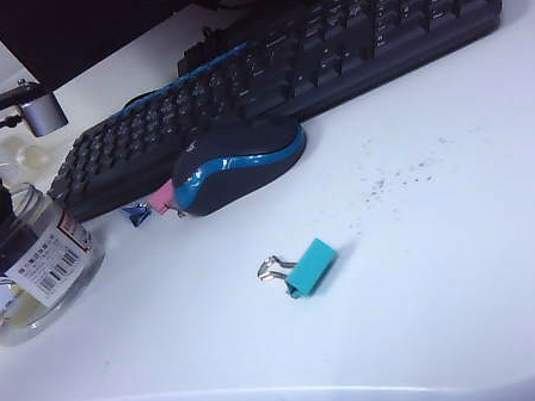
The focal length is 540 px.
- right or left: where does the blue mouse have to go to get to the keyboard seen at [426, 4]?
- Right.
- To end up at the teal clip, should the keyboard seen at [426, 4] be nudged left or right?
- Left.
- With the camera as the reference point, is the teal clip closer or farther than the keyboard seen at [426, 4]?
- Closer.
